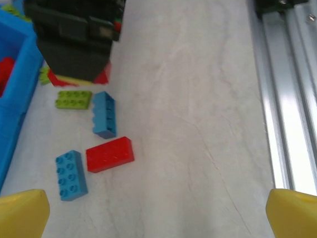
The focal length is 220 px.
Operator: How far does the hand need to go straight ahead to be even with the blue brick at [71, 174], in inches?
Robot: 6.5
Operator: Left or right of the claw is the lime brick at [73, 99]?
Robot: left
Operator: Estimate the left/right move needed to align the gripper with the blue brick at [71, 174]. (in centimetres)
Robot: left 11.5
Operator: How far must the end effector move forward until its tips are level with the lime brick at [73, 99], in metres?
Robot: 0.270
